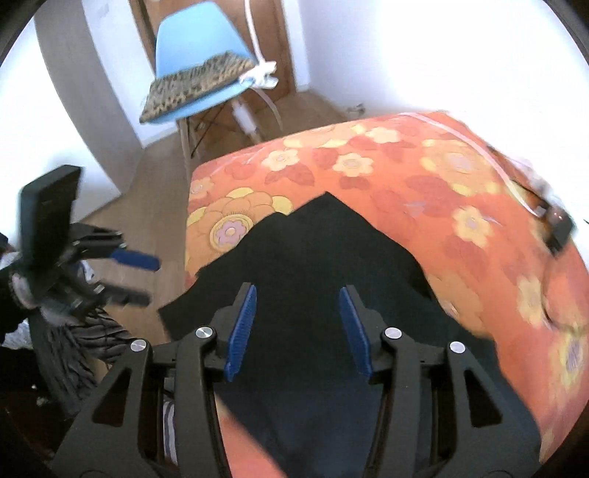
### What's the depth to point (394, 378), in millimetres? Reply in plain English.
Seen from the camera, point (394, 378) lies at a depth of 54 millimetres.

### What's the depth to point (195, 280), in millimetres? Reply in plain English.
Seen from the camera, point (195, 280) lies at a depth of 255 millimetres.

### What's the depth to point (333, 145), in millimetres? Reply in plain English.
Seen from the camera, point (333, 145) lies at a depth of 383 millimetres.

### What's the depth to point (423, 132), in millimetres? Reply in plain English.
Seen from the camera, point (423, 132) lies at a depth of 384 millimetres.

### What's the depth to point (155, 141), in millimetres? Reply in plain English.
Seen from the camera, point (155, 141) lies at a depth of 1451 millimetres.

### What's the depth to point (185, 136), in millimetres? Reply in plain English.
Seen from the camera, point (185, 136) lies at a depth of 720 millimetres.

